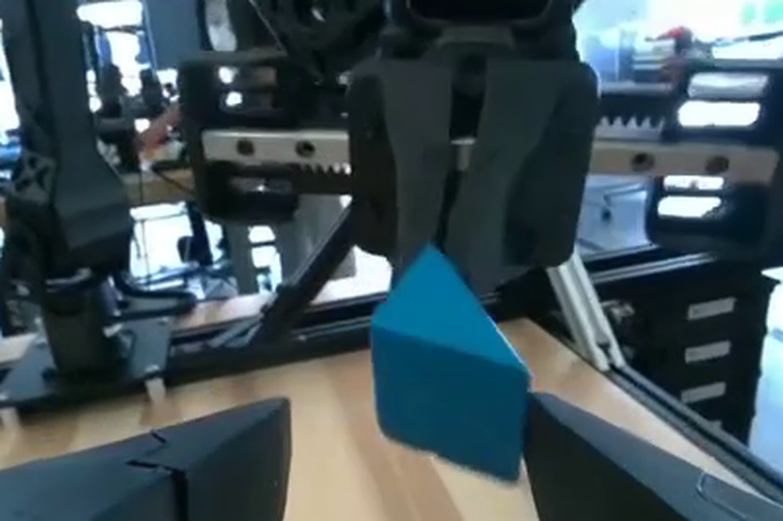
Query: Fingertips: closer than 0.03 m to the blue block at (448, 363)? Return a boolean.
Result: true
